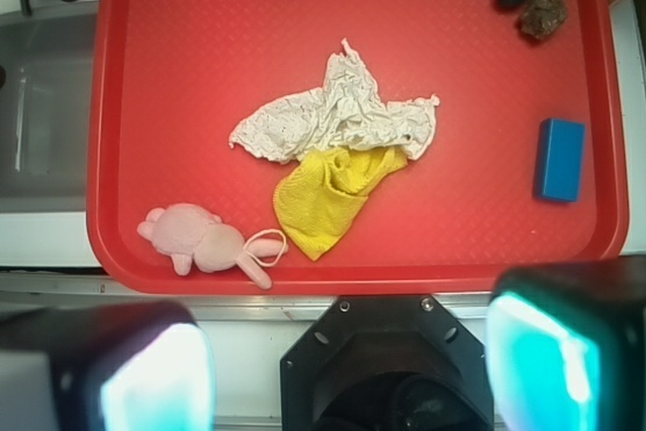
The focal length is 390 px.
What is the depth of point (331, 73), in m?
0.307
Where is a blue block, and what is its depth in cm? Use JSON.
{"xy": [558, 159], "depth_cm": 30.3}
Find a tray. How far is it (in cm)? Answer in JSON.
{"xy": [176, 44], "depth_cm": 31.9}
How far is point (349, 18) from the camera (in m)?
0.323
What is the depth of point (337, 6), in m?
0.324
